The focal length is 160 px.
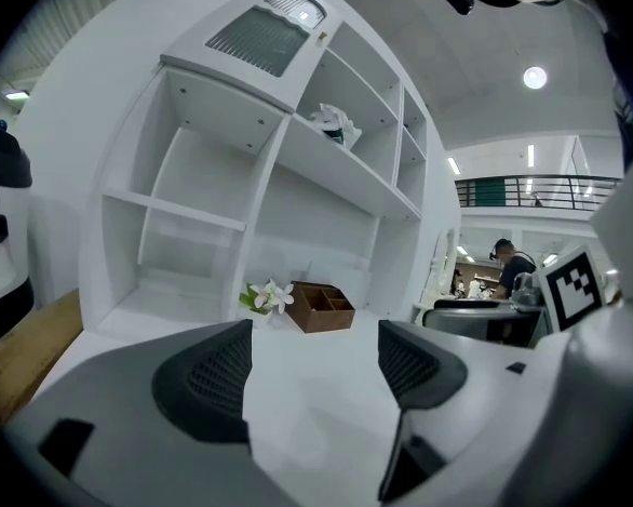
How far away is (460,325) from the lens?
12.1 centimetres

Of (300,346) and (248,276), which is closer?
(300,346)

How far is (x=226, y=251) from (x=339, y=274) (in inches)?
18.23

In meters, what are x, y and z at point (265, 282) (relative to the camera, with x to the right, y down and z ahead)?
(-0.191, 0.110, 0.589)

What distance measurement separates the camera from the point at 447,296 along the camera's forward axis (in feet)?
4.834

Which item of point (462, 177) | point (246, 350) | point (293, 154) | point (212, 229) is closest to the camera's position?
point (246, 350)

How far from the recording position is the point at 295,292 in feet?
1.747

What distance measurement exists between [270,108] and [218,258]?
0.468 m

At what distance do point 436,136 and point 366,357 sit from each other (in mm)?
2002

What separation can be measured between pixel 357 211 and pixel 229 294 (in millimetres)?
681

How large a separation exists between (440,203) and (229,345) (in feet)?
5.809

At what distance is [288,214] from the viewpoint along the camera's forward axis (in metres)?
0.595

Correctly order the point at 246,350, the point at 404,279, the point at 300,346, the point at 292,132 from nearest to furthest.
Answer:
the point at 246,350 → the point at 292,132 → the point at 300,346 → the point at 404,279

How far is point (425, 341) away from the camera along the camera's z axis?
0.050 meters

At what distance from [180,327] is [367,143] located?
88.8cm

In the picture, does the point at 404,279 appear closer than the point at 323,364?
No

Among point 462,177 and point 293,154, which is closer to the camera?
point 293,154

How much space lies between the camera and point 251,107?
0.240 m

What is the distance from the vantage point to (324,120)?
0.319m

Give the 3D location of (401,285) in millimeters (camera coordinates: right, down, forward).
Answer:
(394, 154, 706)

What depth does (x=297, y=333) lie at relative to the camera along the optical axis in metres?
0.436

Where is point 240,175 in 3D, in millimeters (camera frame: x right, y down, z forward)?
(-259, -262, 488)

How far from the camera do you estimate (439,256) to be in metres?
1.361
